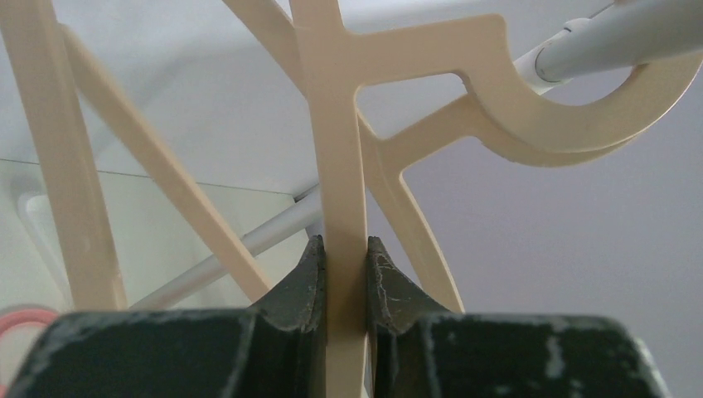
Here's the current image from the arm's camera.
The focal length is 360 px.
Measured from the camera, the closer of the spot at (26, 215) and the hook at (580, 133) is the hook at (580, 133).
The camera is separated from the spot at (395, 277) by 97mm.
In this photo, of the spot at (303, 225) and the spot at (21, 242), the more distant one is the spot at (21, 242).
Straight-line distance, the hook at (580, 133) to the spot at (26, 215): 539mm.
